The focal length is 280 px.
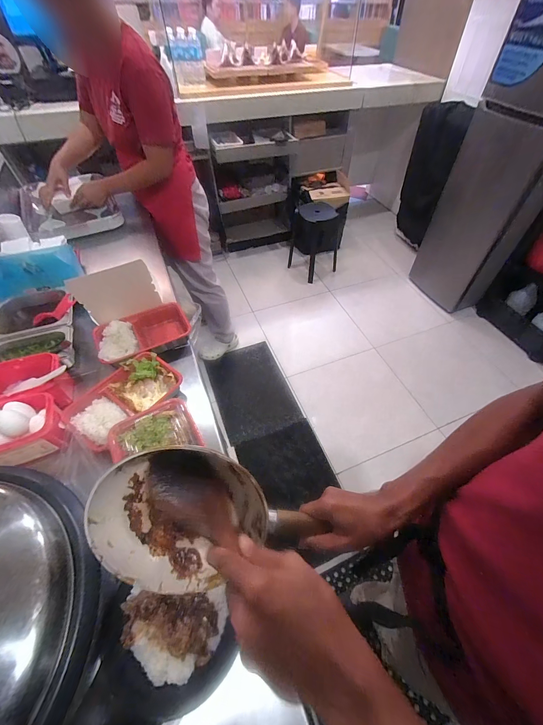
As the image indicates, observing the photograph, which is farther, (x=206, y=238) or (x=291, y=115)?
(x=291, y=115)

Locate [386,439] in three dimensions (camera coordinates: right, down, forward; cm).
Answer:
(55.7, 37.5, 131.4)

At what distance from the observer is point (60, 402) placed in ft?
2.103

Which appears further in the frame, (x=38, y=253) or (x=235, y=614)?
(x=38, y=253)

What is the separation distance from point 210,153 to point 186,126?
0.163 m

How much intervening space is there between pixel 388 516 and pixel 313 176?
2.140m

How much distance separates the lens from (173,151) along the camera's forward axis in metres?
1.056

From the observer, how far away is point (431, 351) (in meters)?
1.619

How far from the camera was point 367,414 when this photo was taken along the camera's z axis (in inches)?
55.65

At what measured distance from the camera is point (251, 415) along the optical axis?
1.436m

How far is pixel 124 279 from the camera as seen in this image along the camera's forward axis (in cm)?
66.6

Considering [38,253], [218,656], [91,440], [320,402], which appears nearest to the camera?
[218,656]

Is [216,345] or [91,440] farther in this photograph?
[216,345]

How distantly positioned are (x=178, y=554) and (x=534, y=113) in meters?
1.898

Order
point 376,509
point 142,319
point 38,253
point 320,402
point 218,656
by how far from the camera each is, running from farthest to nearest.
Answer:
point 320,402, point 38,253, point 142,319, point 218,656, point 376,509

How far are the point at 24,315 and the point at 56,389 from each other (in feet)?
0.970

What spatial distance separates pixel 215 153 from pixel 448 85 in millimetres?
1392

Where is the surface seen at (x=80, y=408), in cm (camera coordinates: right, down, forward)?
(-39.6, 10.1, 62.0)

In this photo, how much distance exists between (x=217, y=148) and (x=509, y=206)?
5.258 ft

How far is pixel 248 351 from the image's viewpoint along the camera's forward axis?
1.657 metres

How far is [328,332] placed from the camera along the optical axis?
173.0cm

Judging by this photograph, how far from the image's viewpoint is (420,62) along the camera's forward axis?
1.905m

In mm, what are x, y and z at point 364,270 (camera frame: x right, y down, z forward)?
(665, -634, 1992)
